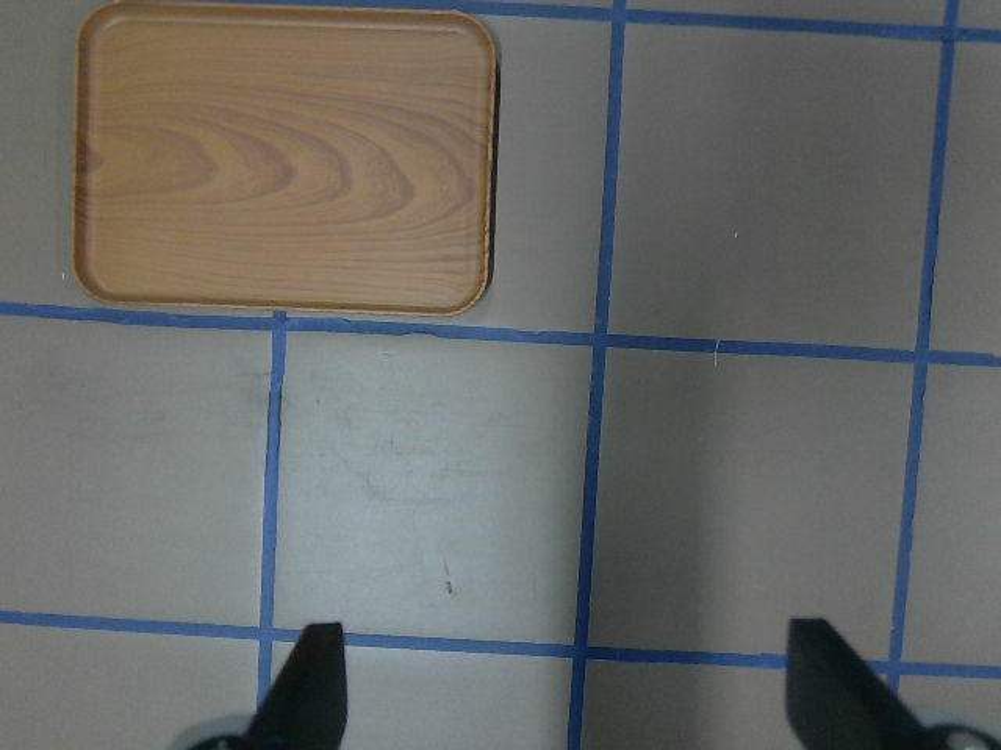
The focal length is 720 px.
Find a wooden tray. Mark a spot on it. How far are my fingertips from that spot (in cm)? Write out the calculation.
Where the fingertips would meet: at (560, 637), depth ≈ 16.0 cm
Wooden tray: at (279, 157), depth ≈ 53.5 cm
Ahead = object depth - fingertip depth = 53.5 - 16.0 = 37.5 cm
Right of the fingertips ≈ -18.1 cm
Down from the fingertips ≈ -21.9 cm
Straight-line distance = √(ahead² + right² + down²) = √(37.5² + (-18.1)² + (-21.9)²) = 47.0 cm
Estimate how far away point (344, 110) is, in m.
0.534
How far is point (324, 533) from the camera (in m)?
0.549
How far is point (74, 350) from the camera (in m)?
0.544
